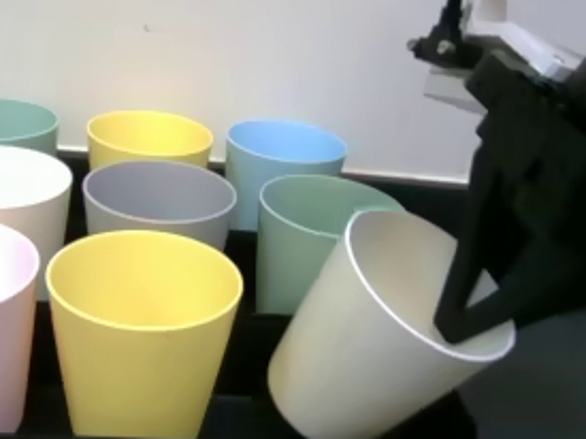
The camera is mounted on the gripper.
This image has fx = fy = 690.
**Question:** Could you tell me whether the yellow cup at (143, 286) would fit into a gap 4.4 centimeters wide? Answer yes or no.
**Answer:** No

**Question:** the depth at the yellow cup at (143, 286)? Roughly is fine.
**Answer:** 29 centimeters

